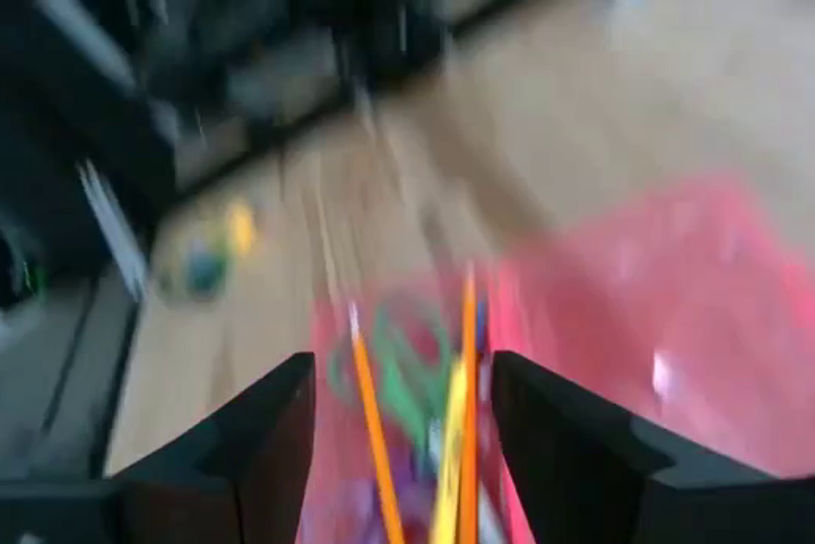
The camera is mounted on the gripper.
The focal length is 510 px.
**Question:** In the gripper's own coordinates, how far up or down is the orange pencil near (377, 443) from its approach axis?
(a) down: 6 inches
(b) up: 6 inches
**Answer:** (a) down: 6 inches

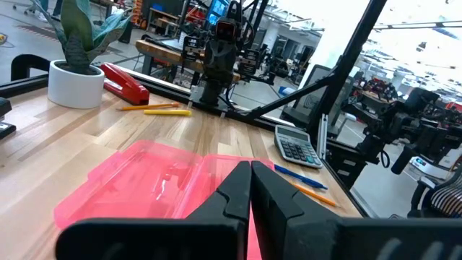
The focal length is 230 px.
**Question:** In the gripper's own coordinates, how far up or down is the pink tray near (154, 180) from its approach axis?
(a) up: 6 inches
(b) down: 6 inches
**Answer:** (b) down: 6 inches

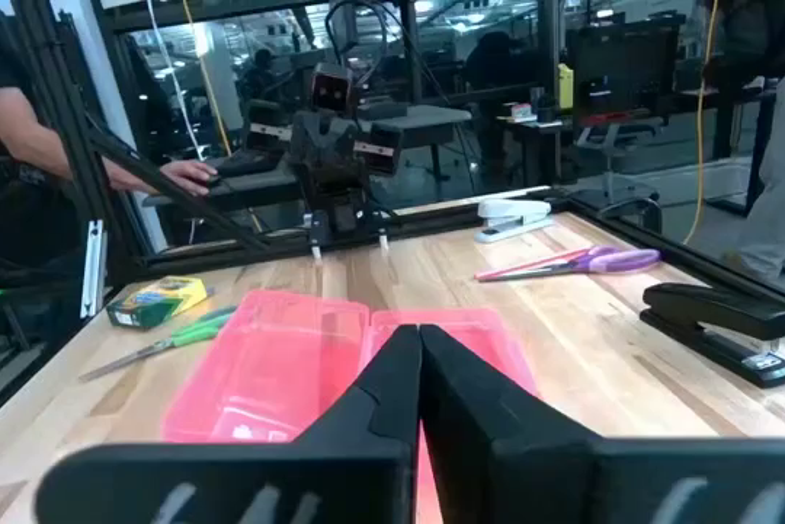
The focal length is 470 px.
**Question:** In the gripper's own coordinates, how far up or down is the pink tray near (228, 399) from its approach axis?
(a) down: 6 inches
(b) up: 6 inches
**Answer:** (a) down: 6 inches

